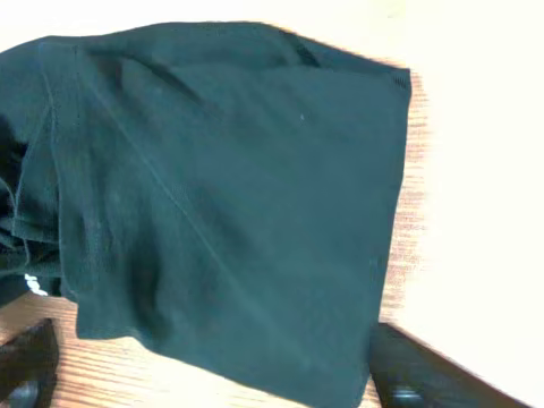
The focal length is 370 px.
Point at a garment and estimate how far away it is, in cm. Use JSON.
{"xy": [154, 164], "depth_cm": 20.6}
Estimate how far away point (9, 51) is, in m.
0.213
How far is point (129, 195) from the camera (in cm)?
20.9
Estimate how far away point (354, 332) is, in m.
0.203
